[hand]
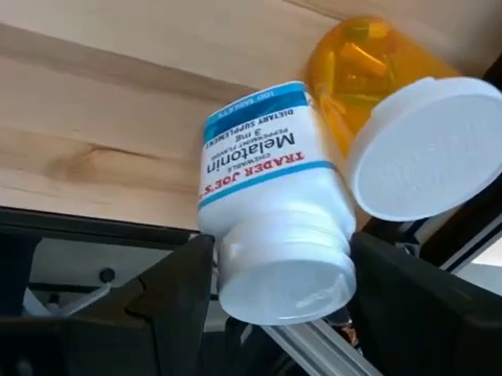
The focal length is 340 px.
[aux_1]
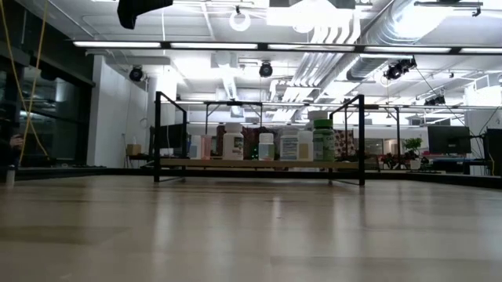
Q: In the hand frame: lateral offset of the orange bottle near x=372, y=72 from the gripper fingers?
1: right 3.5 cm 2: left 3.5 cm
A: 1: right 3.5 cm
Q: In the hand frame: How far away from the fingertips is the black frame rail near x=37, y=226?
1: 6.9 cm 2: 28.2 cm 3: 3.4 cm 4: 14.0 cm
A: 4: 14.0 cm
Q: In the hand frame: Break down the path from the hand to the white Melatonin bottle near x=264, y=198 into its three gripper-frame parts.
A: Left 0.8 cm, up 1.8 cm, back 0.4 cm.
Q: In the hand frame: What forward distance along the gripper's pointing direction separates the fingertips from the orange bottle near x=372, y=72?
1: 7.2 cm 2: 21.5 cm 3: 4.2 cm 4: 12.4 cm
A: 3: 4.2 cm
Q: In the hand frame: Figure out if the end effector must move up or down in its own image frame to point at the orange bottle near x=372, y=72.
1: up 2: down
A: 1: up
